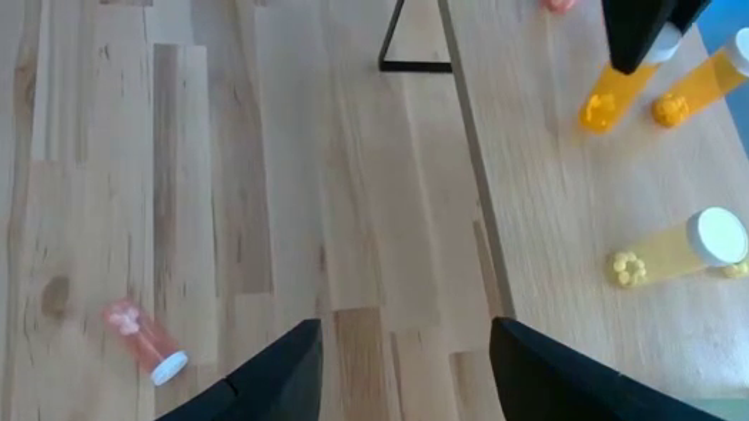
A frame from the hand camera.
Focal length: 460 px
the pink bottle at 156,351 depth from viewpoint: 33.0 cm
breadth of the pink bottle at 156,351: 2.6 cm
